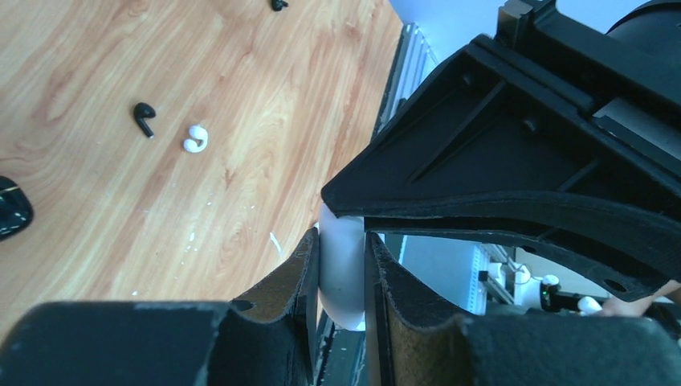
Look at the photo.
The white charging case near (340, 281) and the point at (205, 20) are 0.367 metres apart.
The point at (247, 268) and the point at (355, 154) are 0.260 metres apart.
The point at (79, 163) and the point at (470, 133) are 0.305 metres apart.
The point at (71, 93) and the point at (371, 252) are 0.301 metres apart.
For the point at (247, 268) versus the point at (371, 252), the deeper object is the point at (247, 268).
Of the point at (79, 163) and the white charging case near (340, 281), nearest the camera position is the white charging case near (340, 281).
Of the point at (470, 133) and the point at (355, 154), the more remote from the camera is the point at (355, 154).
